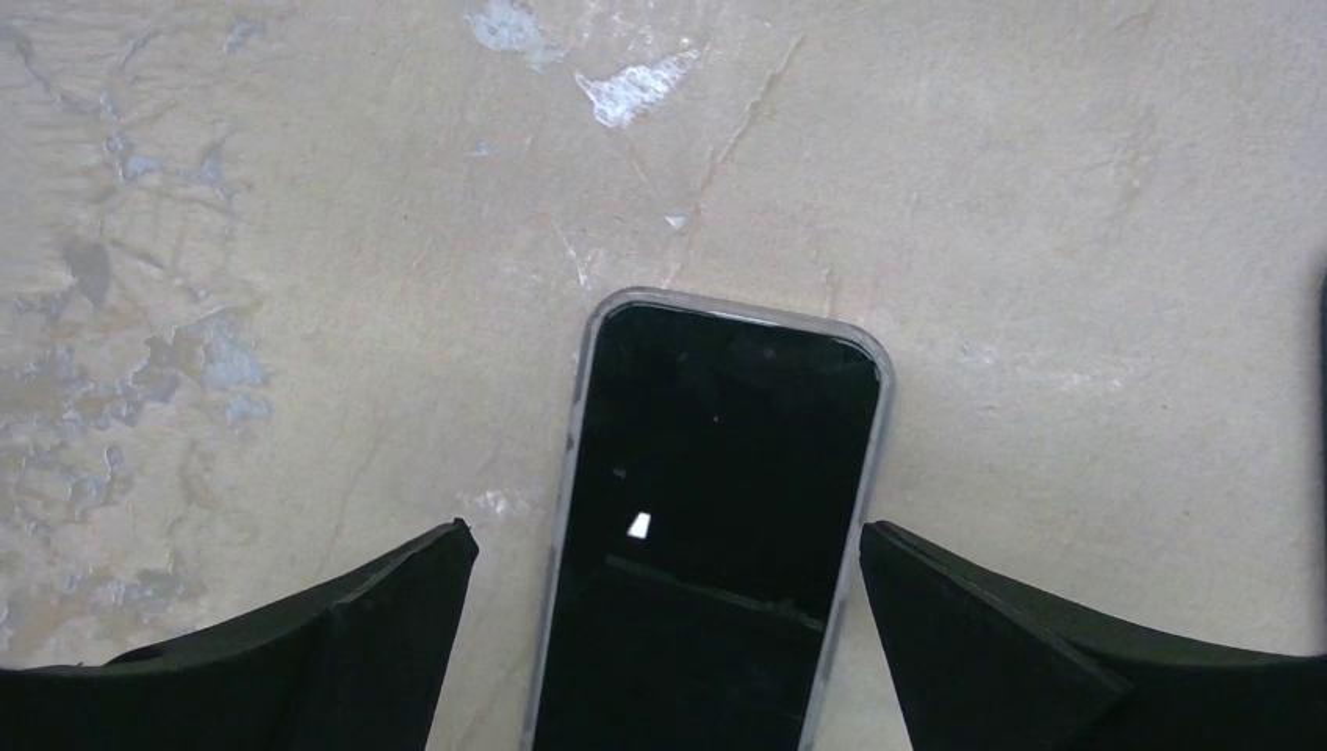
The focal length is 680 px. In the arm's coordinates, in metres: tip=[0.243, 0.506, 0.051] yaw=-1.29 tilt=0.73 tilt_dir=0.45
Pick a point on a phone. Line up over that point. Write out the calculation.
Phone: at (730, 406)
Spot straight below the gripper: (683, 479)
Gap right in the picture ≈ 0.012 m
Gap up in the picture ≈ 0.019 m
Picture right, in the arm's axes = (cos(yaw), sin(yaw)) = (cos(-1.29), sin(-1.29)) = (0.277, -0.961)
Picture up, in the arm's axes = (-sin(yaw), cos(yaw)) = (0.961, 0.277)
Move = gap right × picture right + gap up × picture up = 0.012 × (0.277, -0.961) + 0.019 × (0.961, 0.277) = (0.022, -0.006) m
New position = tip + move = (0.243, 0.506) + (0.022, -0.006) = (0.265, 0.500) m
Distance to move = √(0.022² + (-0.006)²) = 0.023 m
Lined up before the move (within 0.02 m)? 0.023 ≥ 0.02, so no
